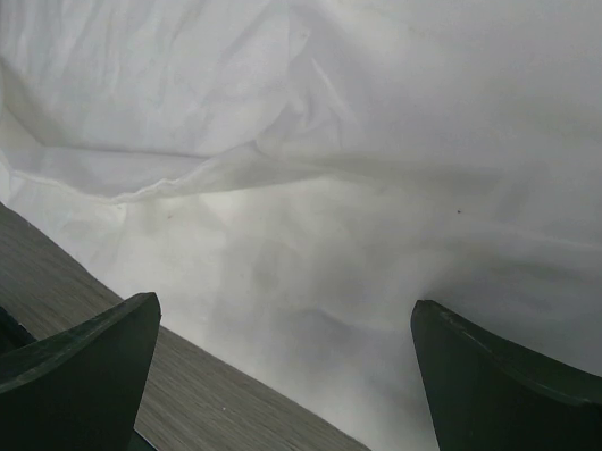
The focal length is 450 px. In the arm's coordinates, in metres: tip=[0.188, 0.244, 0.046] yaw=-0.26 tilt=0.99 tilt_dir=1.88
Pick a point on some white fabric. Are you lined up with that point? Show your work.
White fabric: pixel (295, 160)
Going straight down, the gripper lands at: (327, 300)
Offset right in the picture ≈ -0.016 m
Offset up in the picture ≈ 0.054 m
Picture right, in the arm's axes = (cos(yaw), sin(yaw)) = (cos(-0.26), sin(-0.26)) = (0.966, -0.257)
Picture up, in the arm's axes = (-sin(yaw), cos(yaw)) = (0.257, 0.966)
Move = offset right × picture right + offset up × picture up = -0.016 × (0.966, -0.257) + 0.054 × (0.257, 0.966) = (-0.002, 0.056) m
Target = tip + move = (0.188, 0.244) + (-0.002, 0.056) = (0.186, 0.300) m
Distance to move = √((-0.002)² + 0.056²) = 0.056 m
Lined up (within 0.02 m)? 0.056 ≥ 0.02, so no
